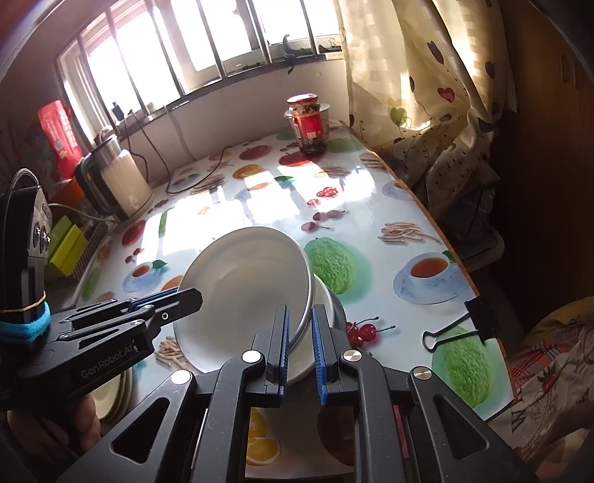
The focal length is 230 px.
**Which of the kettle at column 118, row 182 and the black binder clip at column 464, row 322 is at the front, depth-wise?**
The black binder clip is the nearer one.

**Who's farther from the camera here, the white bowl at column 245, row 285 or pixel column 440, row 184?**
Pixel column 440, row 184 sits farther back.

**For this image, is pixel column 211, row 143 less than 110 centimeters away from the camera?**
yes

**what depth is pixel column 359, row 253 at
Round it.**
It's about 28 centimeters away.

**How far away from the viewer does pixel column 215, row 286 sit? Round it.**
The depth is 18 centimeters.

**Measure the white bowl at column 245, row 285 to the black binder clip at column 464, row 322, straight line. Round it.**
~22 centimeters

